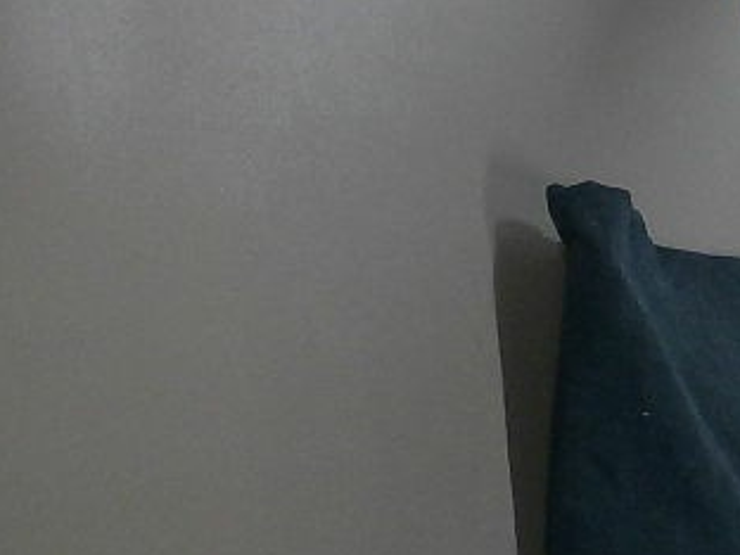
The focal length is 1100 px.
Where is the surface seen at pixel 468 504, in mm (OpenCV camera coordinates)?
(33, 76, 376)

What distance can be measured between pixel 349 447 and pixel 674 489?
11.4cm

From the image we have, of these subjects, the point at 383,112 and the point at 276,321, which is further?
the point at 383,112

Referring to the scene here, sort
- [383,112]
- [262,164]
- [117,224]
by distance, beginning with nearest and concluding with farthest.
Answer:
[117,224] → [262,164] → [383,112]

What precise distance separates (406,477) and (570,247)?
4.13 inches

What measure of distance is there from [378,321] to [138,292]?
85 millimetres

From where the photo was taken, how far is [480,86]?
1.408 ft

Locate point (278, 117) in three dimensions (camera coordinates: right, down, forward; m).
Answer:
(-0.032, -0.056, 0.382)

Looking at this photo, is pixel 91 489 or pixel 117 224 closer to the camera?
pixel 91 489

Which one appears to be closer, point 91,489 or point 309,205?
point 91,489

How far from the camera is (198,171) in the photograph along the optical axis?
36.1 centimetres

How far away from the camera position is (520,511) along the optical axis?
15.18 inches

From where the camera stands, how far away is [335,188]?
384mm

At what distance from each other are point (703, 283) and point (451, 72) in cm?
13.4

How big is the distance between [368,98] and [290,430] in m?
0.127

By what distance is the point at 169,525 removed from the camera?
12.83 inches

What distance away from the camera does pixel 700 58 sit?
0.493 meters

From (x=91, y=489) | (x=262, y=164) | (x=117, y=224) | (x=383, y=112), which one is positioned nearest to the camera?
(x=91, y=489)

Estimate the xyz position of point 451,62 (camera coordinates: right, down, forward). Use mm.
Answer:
(32, -83, 425)

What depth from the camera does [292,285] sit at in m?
0.367

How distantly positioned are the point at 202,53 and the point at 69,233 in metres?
0.082

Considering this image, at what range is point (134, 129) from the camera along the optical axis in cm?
35.4

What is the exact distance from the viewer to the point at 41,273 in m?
0.327
